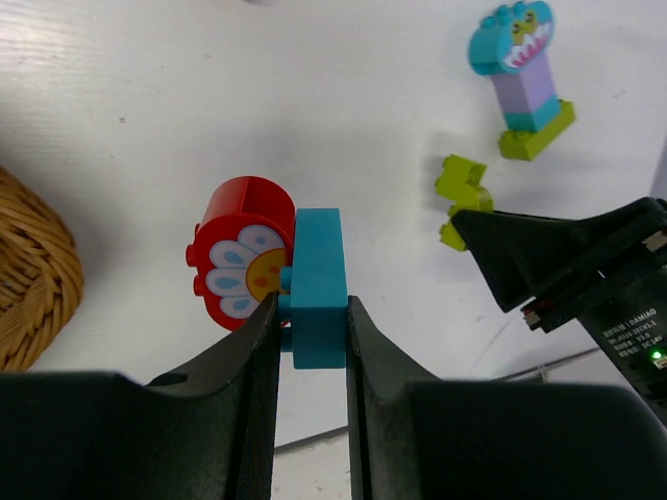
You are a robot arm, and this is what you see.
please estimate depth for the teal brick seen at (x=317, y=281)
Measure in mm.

approx. 139 mm

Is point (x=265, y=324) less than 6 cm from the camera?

no

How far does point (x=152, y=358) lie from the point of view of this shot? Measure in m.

approx. 0.292 m

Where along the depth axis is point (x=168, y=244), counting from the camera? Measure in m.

approx. 0.273 m

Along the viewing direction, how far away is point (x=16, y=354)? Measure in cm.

approx. 19.8 cm

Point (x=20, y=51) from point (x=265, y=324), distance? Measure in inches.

approx. 8.4 in

